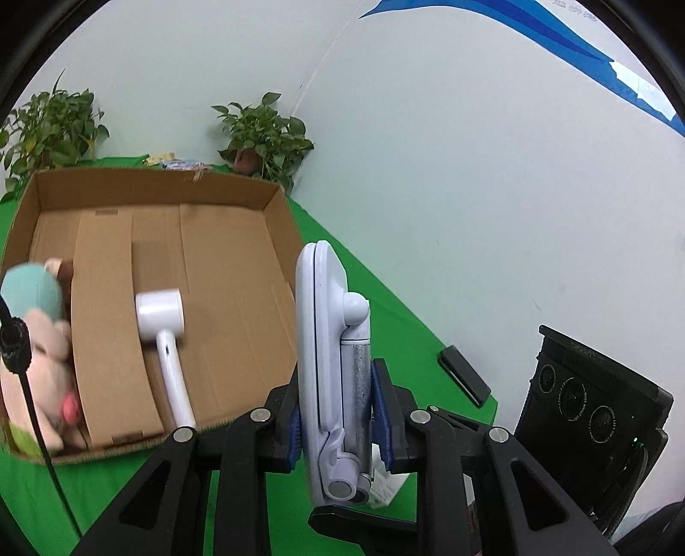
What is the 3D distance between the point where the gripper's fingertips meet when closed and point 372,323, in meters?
0.47

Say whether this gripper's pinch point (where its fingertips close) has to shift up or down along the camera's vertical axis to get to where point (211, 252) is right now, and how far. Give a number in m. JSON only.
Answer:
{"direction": "up", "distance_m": 0.103}

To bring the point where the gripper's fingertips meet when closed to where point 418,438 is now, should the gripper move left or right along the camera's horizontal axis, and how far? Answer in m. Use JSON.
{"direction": "right", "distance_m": 0.024}

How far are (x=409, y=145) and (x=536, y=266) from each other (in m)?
0.48

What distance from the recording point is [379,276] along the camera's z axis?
79.5cm

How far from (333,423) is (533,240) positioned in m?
0.63

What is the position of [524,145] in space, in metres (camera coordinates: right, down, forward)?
(0.442, -0.367, 0.454)

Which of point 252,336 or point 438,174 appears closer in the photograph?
point 252,336

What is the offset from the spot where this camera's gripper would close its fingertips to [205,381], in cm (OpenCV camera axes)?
(-16.9, 7.1, 15.3)

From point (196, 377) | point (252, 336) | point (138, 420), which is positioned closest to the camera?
point (138, 420)

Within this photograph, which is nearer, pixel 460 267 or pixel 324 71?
pixel 460 267

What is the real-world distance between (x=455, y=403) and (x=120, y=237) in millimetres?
652

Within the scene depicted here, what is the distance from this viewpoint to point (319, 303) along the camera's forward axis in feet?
0.30

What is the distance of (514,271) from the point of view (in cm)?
53.7

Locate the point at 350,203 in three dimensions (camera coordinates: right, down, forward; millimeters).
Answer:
(26, -299, 825)

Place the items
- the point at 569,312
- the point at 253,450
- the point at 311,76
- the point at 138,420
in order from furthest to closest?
the point at 311,76 → the point at 569,312 → the point at 138,420 → the point at 253,450

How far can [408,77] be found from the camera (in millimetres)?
597

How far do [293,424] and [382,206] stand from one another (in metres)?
0.75

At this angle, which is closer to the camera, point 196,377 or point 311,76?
point 196,377

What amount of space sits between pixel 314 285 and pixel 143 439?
236 mm

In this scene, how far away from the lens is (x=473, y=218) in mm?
585

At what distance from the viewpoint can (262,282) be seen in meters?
0.42

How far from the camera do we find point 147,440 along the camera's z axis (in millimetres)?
172

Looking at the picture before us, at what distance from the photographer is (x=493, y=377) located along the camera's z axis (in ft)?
1.96

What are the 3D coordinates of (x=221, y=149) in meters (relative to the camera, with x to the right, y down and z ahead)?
(-0.553, -0.670, 0.985)

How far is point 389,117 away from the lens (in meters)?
0.68

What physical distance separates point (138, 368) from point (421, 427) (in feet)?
0.83
